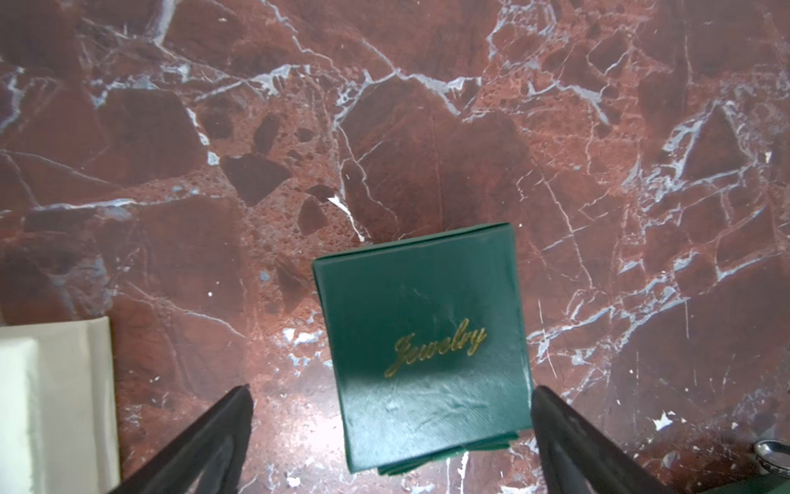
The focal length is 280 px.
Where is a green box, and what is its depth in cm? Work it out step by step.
Location: (421, 301)
Endpoints: (411, 238), (449, 455)
Apparent size = sqrt((449 - 411)^2 + (455 - 238)^2) = 220 px
True size: about 8.7 cm
Depth = focal length * true size / apparent size = 280 * 8.7 / 220 = 11.1 cm
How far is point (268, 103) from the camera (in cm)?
13.8
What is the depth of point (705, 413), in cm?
17.3
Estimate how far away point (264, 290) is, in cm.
14.1
